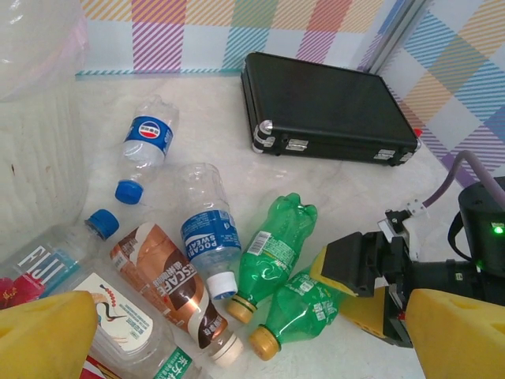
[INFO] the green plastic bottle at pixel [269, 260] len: 15.4 centimeters
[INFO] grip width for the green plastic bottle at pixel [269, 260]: 5.6 centimeters
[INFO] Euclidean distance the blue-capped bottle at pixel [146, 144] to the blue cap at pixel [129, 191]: 6.4 centimeters
